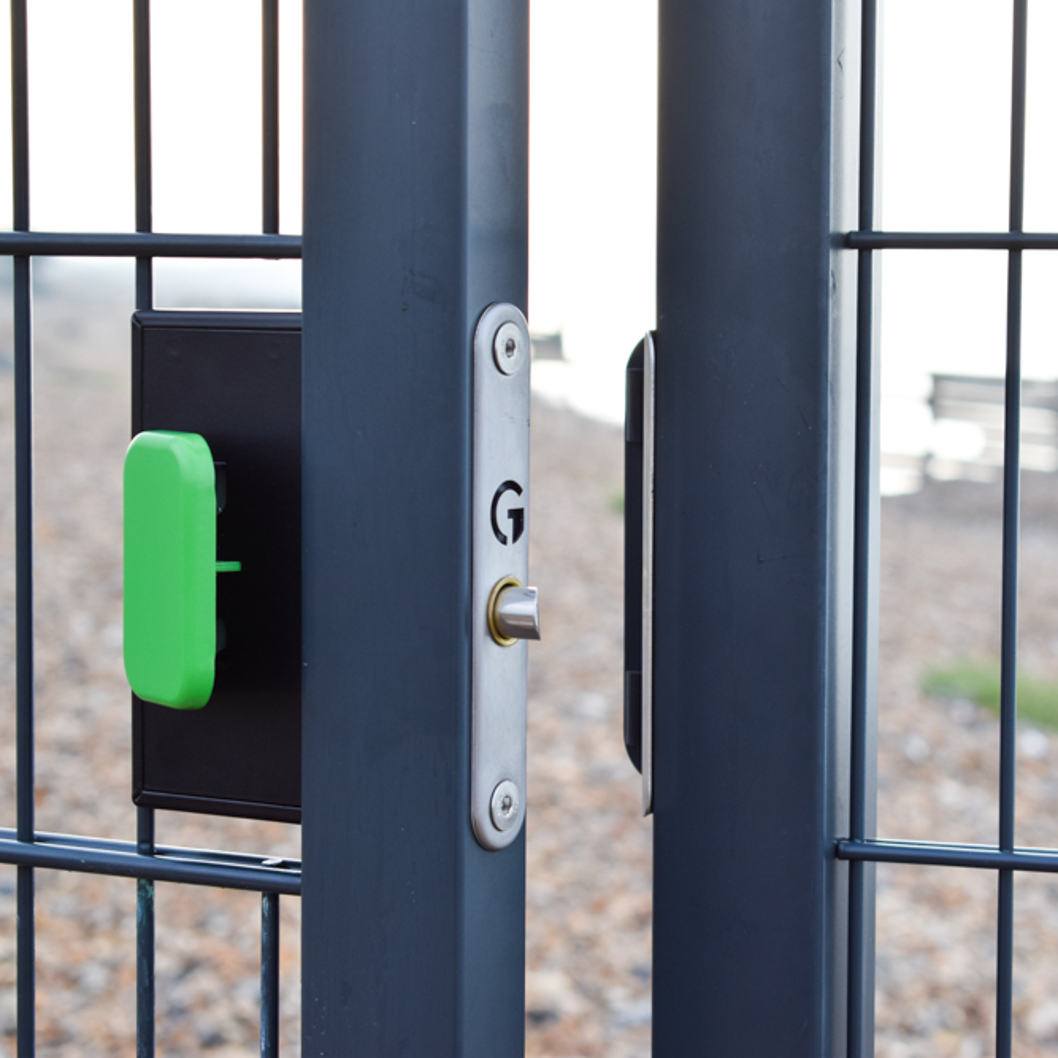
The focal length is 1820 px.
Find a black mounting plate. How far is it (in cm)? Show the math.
Position in the image: (251, 532)
Edges: (227, 313), (237, 812)
Span in pixels = √((237 - 227)² + (812 - 313)²) = 499 px
True span ≈ 16.8 cm
Depth = focal length × true span / span in pixels = 1820 × 16.8 / 499 = 61.3 cm
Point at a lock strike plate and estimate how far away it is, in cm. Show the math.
Position in the image: (497, 575)
Edges: (497, 846), (502, 303)
Span in pixels = √((502 - 497)² + (846 - 303)²) = 543 px
True span ≈ 17.2 cm
Depth = focal length × true span / span in pixels = 1820 × 17.2 / 543 = 57.7 cm
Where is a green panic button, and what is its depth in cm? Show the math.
Position in the image: (170, 567)
Edges: (167, 430), (170, 706)
Span in pixels = √((170 - 167)² + (706 - 430)²) = 276 px
True span ≈ 8.7 cm
Depth = focal length × true span / span in pixels = 1820 × 8.7 / 276 = 57.4 cm
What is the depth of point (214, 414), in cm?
61.4
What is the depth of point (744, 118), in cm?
60.7
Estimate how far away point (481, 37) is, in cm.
56.1
